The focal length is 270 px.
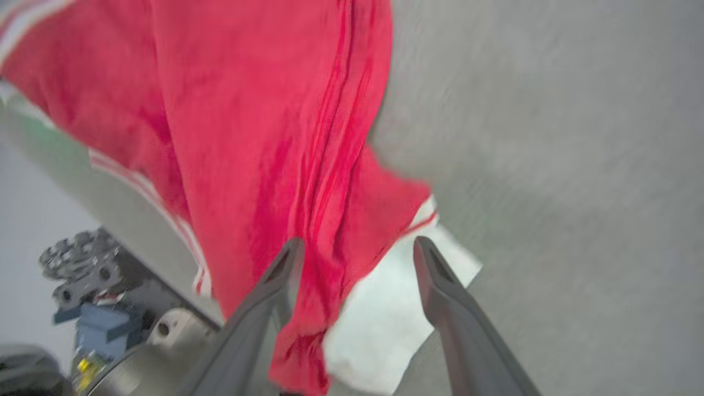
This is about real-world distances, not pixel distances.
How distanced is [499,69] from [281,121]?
0.161 meters

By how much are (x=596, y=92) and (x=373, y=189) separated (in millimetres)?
177

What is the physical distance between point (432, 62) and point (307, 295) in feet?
0.623

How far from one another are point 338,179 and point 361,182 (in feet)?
0.054

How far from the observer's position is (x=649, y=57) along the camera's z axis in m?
0.191

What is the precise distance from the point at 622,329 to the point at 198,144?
1.073 ft

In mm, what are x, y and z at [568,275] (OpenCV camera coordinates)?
(151, 54, 184)

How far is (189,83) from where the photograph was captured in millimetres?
191

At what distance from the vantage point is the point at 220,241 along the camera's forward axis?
0.196 m

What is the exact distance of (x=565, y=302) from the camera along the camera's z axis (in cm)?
18.4

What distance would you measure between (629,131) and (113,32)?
1.317ft

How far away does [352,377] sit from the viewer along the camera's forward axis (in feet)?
0.678

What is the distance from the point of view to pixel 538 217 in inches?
7.36

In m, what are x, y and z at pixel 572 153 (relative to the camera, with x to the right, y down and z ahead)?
(0.156, -0.032, 0.187)

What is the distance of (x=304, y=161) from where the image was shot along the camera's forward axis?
0.187 m

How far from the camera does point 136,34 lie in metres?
0.205

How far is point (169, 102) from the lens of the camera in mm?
191

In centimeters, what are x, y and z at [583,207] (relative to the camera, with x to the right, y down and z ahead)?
(16.2, 0.6, 18.5)
